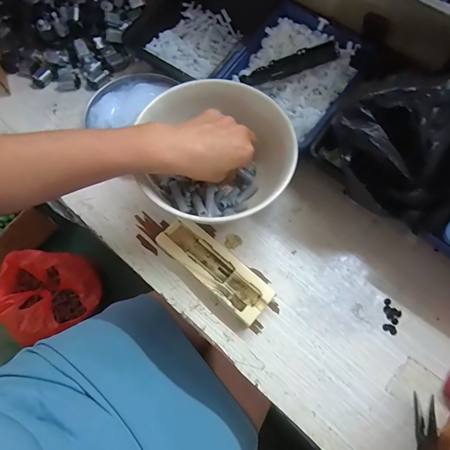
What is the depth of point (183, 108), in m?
0.318
